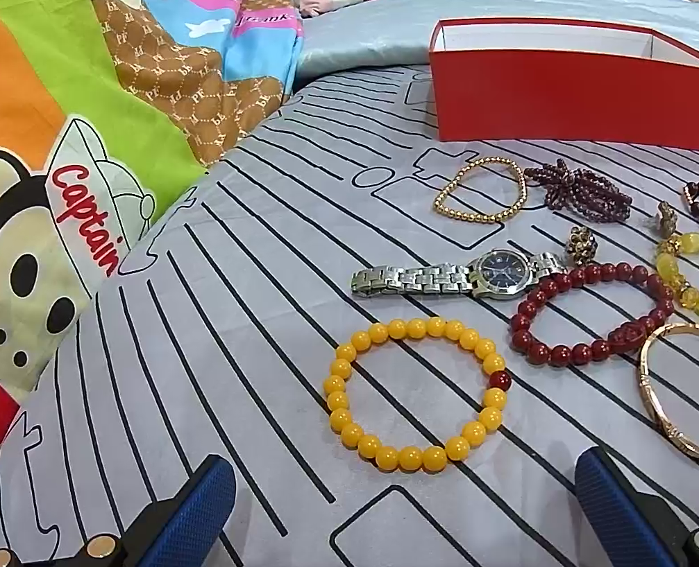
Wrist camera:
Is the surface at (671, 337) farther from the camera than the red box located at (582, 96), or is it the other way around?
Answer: Farther: the red box located at (582, 96)
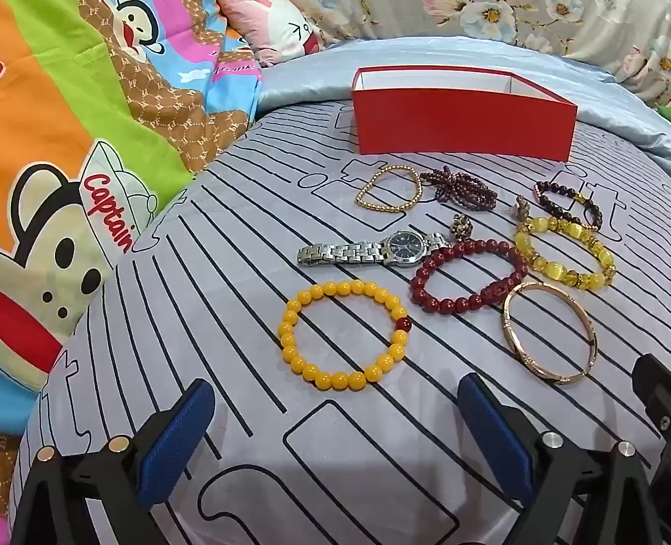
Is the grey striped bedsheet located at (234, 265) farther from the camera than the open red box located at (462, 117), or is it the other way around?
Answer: Farther: the open red box
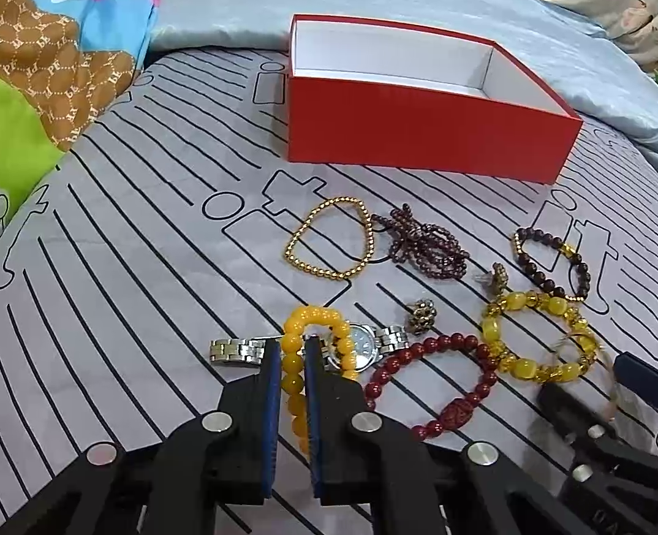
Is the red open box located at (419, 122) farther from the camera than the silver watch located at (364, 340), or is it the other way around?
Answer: Farther: the red open box
